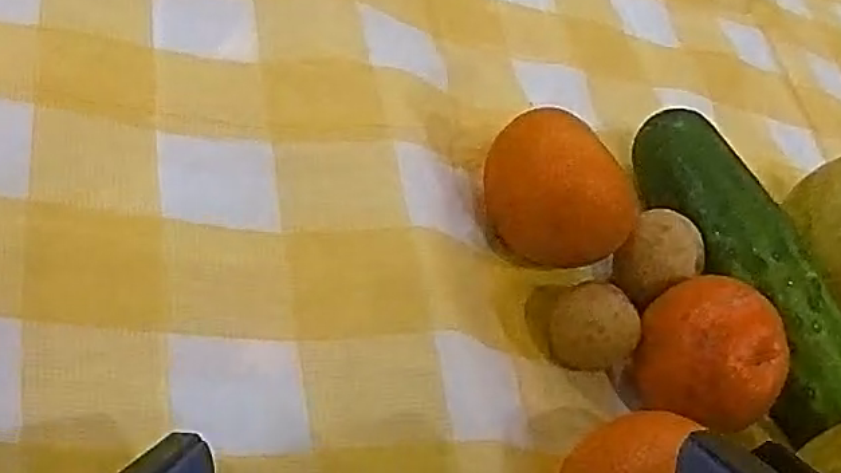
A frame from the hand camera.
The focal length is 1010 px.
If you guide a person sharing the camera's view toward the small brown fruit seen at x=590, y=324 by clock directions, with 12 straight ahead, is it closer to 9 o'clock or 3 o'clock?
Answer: 3 o'clock.
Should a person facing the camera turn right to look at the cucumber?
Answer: No.
